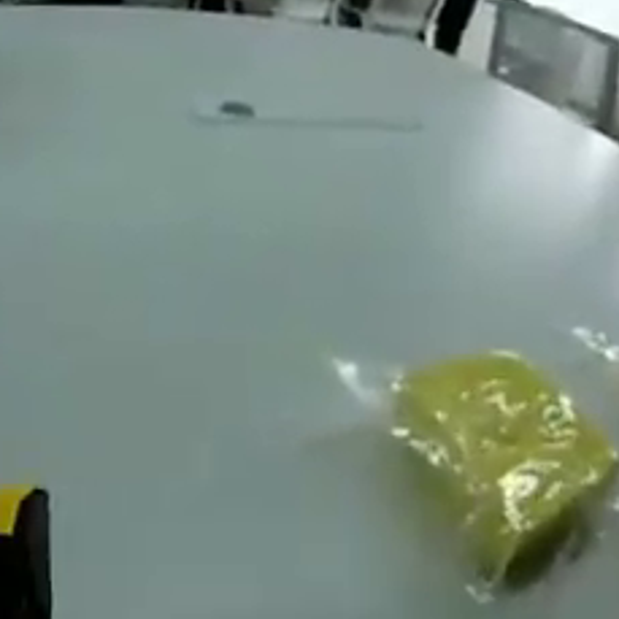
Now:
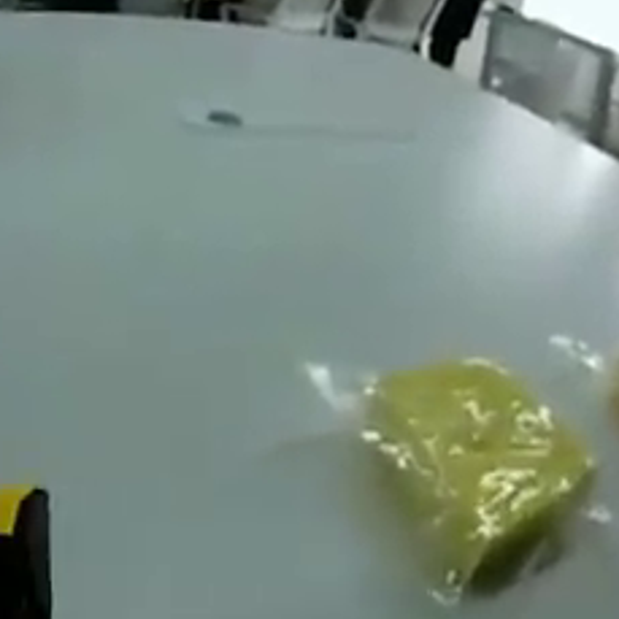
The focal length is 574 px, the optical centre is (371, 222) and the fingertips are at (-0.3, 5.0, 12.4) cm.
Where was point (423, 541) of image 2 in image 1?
[458, 536]
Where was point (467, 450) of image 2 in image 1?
[498, 444]
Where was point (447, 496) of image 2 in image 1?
[478, 490]
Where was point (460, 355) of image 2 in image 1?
[485, 347]
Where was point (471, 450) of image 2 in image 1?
[502, 443]
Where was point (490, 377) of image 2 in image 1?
[517, 369]
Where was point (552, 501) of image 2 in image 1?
[579, 493]
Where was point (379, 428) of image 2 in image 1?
[408, 424]
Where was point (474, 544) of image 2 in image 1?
[507, 538]
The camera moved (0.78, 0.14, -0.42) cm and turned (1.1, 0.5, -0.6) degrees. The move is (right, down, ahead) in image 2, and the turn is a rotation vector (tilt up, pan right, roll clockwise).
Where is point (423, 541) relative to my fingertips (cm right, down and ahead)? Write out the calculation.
In image 1: (458, 536)
Lens distortion: too large to triangulate
Estimated depth ≈ 20.6 cm
Right of the camera ≈ 2.1 cm
Down from the camera ≈ 12.9 cm
Offset = (right, down, depth) − fingertips = (2.1, 12.9, 20.6) − (-0.3, 5.0, 12.4) = (2.4, 7.9, 8.2) cm
If I closed now, would that point be between the fingertips? no
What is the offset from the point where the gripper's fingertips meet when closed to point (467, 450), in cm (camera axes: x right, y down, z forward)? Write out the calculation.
In image 1: (498, 444)
Lens distortion: too large to triangulate
Estimated depth ≈ 21.7 cm
Right of the camera ≈ 3.9 cm
Down from the camera ≈ 9.2 cm
Offset = (right, down, depth) − fingertips = (3.9, 9.2, 21.7) − (-0.3, 5.0, 12.4) = (4.2, 4.2, 9.3) cm
If I closed now, would that point be between the fingertips? no
